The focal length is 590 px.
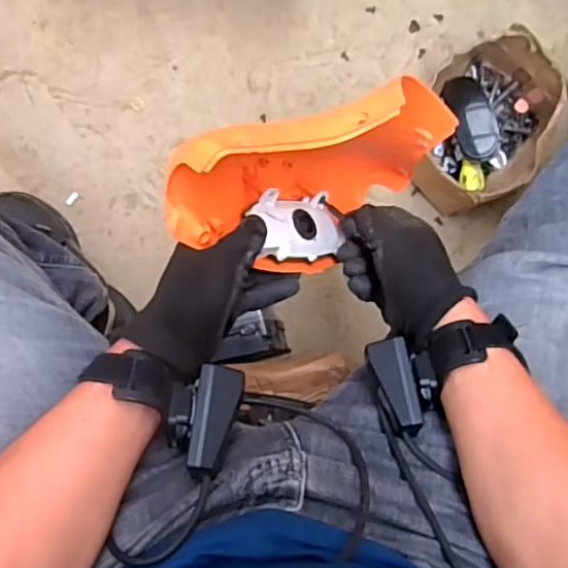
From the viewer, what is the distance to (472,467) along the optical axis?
390 mm

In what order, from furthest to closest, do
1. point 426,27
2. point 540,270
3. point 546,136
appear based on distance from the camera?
point 426,27, point 546,136, point 540,270

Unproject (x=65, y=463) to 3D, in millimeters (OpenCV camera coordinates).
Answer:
(-120, 98, 318)

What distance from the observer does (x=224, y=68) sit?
0.83 metres

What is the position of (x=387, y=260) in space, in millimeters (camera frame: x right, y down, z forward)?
(81, -19, 472)

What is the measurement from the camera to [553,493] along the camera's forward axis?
345 millimetres

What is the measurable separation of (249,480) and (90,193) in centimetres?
57.1

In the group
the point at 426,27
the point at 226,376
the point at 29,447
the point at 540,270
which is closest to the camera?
the point at 29,447

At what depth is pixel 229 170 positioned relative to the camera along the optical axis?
1.567 feet

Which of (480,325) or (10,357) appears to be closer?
(10,357)

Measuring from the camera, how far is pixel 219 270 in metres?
0.40

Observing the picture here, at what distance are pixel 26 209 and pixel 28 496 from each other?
53.5cm

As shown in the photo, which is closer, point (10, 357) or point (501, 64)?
point (10, 357)

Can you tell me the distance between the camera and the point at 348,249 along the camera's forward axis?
54.1cm

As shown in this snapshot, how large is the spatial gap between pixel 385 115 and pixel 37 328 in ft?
0.89

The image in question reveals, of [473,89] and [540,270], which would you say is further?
[473,89]

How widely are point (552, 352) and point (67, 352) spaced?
36.8 centimetres

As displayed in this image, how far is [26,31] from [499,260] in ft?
2.28

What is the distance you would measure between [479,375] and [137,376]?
0.23 metres

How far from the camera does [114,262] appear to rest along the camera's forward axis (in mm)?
811

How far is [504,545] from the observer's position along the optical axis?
35.8cm

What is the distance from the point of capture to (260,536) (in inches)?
12.81

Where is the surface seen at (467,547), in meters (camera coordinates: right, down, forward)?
(0.115, 0.167, 0.380)
